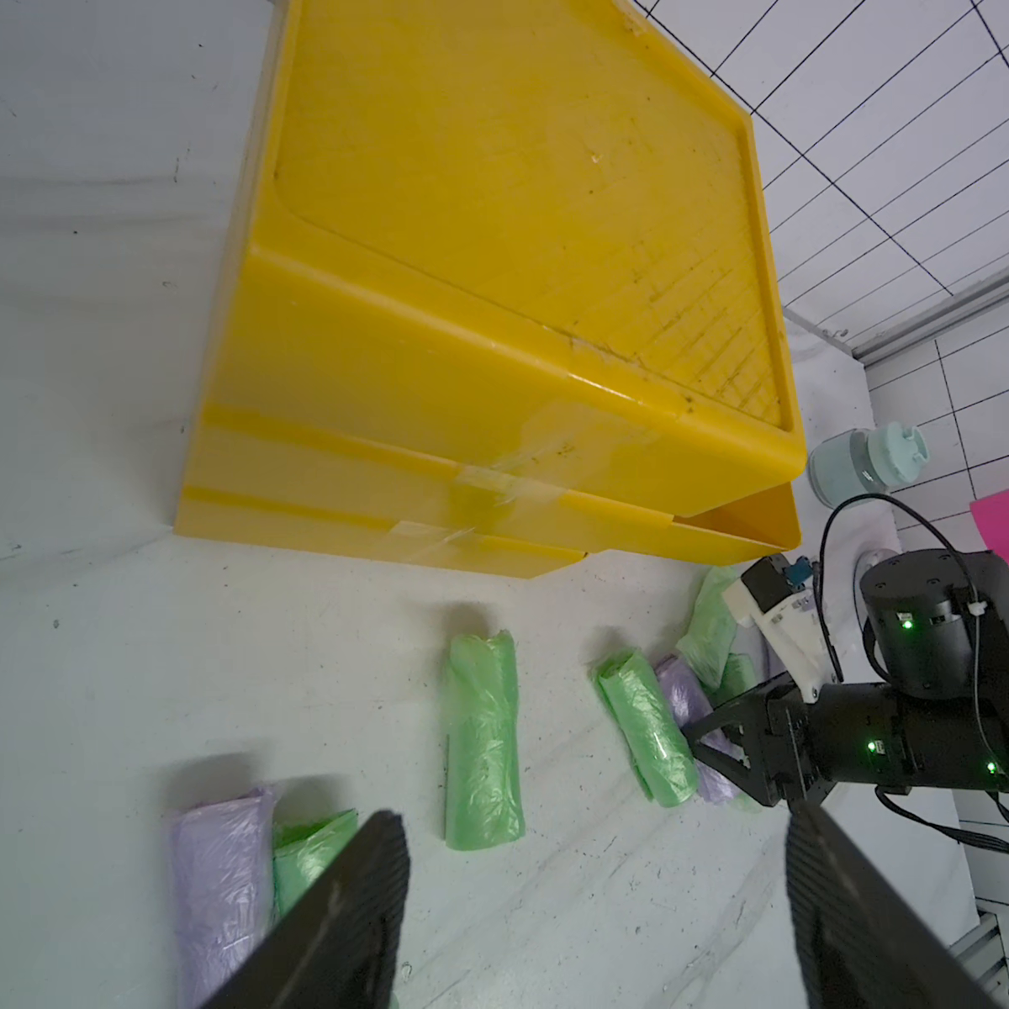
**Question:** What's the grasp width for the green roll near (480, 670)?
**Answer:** 3.8 cm

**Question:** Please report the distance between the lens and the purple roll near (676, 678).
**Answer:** 42.4 cm

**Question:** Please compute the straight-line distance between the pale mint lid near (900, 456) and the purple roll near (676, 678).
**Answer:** 37.8 cm

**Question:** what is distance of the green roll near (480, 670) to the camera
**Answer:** 31.6 cm

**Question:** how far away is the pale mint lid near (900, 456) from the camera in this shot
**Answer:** 61.8 cm

